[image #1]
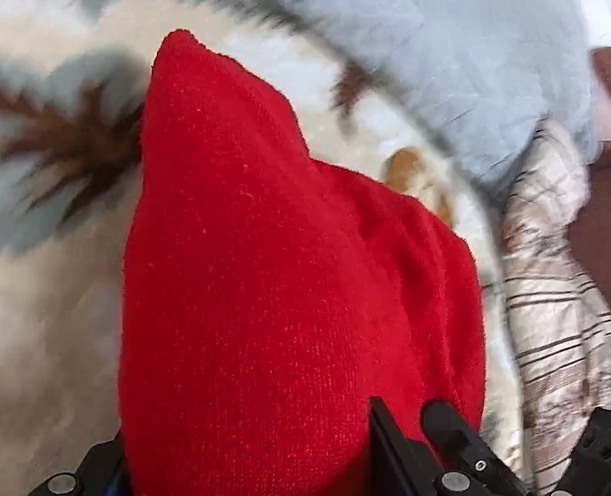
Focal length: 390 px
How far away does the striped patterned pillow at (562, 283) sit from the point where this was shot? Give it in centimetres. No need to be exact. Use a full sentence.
As far as I can tell, the striped patterned pillow at (562, 283) is 50 centimetres from the camera.
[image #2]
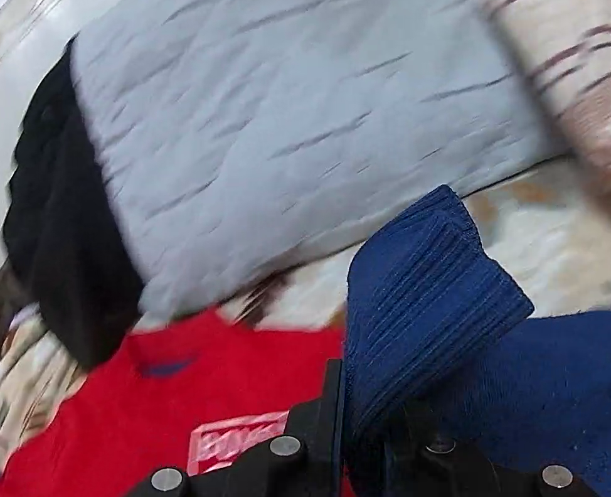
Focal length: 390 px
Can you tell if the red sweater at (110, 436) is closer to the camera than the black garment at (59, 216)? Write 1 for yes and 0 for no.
1
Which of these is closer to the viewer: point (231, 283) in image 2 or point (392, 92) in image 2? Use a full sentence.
Of point (231, 283) in image 2 and point (392, 92) in image 2, the camera is closer to point (392, 92) in image 2.
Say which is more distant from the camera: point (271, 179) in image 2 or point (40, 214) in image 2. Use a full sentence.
Checking point (271, 179) in image 2 against point (40, 214) in image 2, the farther from the camera turns out to be point (40, 214) in image 2.
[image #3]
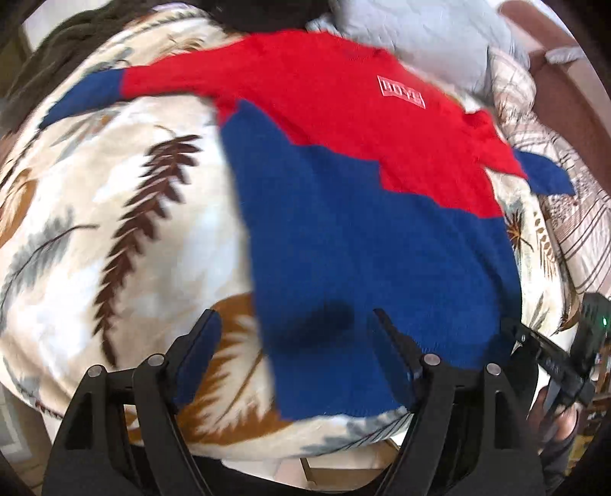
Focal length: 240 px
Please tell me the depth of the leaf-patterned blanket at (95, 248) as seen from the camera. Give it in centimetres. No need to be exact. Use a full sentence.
Seen from the camera, the leaf-patterned blanket at (95, 248) lies at a depth of 14 centimetres.
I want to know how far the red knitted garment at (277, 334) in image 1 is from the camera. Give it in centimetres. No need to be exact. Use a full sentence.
Relative to the camera, the red knitted garment at (277, 334) in image 1 sits at a depth of 9 centimetres.
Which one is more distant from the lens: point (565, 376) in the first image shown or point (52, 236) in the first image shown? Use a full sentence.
Of point (565, 376) in the first image shown and point (52, 236) in the first image shown, the one sitting further away is point (565, 376) in the first image shown.
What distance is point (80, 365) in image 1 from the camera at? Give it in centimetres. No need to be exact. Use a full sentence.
The photo places point (80, 365) in image 1 at a depth of 12 centimetres.
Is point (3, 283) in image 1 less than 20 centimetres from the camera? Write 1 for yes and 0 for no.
1
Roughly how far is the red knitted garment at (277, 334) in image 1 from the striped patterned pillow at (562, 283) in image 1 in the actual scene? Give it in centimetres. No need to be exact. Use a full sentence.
The straight-line distance between the red knitted garment at (277, 334) in image 1 and the striped patterned pillow at (562, 283) in image 1 is 58 centimetres.
